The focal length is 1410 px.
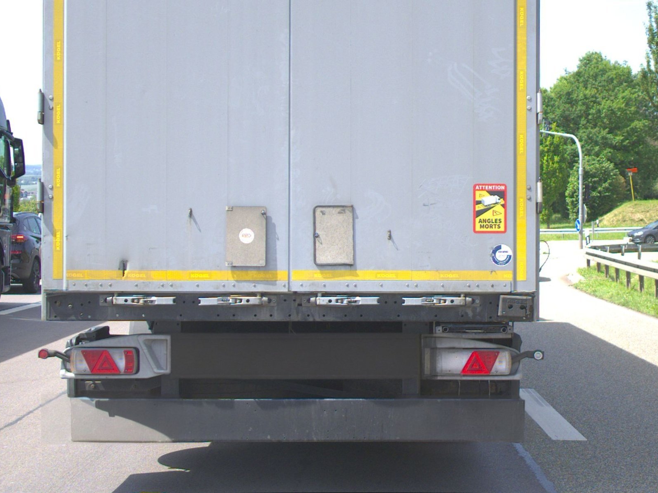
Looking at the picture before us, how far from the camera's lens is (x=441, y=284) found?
23.2 ft

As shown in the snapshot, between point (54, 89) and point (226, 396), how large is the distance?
2.09m

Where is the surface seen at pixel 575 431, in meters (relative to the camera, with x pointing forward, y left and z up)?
(10.37, -1.82, -1.36)

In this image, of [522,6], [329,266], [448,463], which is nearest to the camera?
[522,6]

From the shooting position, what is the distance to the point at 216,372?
7364 millimetres

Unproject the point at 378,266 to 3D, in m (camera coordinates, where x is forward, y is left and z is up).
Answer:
(7.27, -0.26, -0.10)

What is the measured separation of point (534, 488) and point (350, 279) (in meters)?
1.65

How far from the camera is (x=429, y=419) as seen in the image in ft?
23.5

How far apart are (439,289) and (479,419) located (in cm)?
71

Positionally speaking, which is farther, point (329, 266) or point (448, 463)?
point (448, 463)

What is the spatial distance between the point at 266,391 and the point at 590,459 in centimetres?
243

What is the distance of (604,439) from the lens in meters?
9.93

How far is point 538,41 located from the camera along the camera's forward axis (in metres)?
7.12

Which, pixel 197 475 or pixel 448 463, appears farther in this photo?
pixel 448 463

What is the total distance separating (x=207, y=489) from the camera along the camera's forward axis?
7823 mm

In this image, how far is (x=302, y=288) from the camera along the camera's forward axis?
707 cm

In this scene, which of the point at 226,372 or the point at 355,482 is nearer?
the point at 226,372

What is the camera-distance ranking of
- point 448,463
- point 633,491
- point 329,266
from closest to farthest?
point 329,266 < point 633,491 < point 448,463

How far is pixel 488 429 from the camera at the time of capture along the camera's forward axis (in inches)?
282

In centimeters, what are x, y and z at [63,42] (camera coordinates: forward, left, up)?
(712, 134, 103)

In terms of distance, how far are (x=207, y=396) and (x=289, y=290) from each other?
116 cm

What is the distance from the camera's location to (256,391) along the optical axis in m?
8.00

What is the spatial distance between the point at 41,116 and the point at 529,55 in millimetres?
2467
